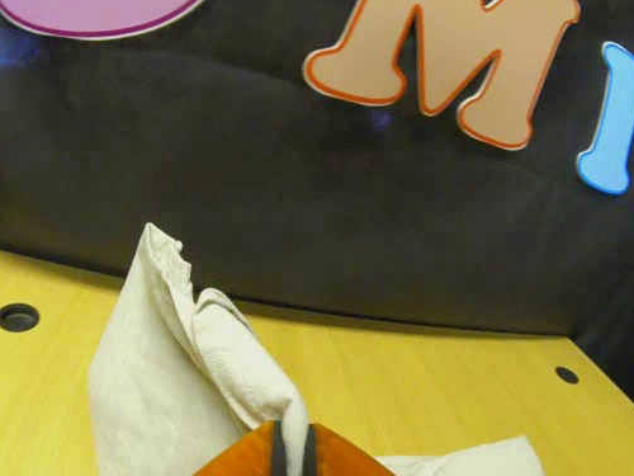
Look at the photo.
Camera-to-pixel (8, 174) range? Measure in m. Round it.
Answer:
0.37 meters
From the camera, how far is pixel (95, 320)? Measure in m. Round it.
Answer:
0.41 meters
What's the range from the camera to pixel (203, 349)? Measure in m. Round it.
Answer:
0.15 meters
